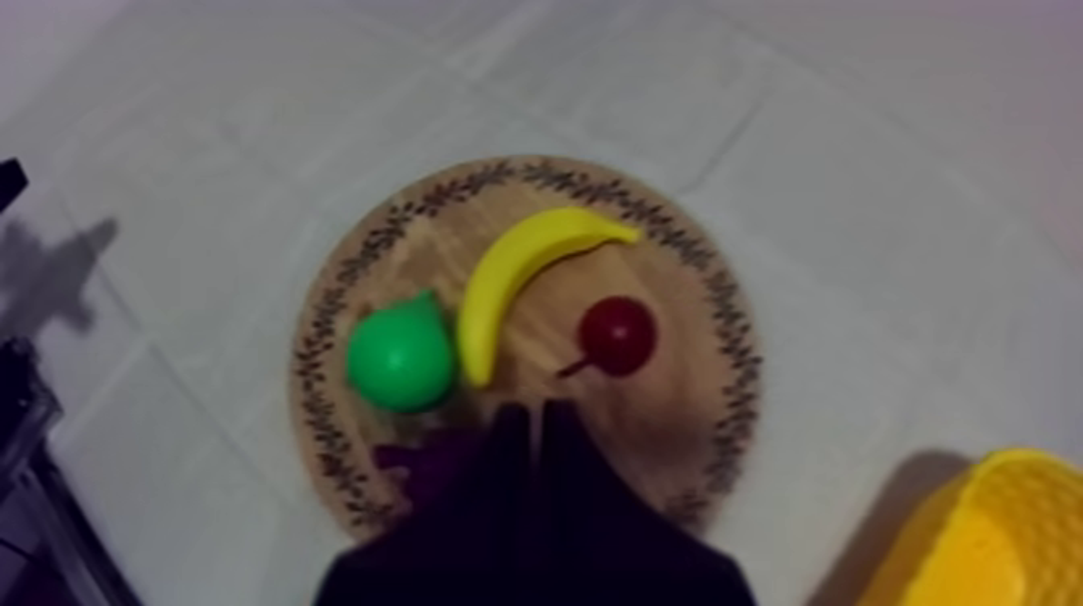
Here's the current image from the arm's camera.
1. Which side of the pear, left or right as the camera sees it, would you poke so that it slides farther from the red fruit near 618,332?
right
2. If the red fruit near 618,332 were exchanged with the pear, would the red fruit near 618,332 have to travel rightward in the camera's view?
no
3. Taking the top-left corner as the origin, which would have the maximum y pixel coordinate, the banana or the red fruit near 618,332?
the red fruit
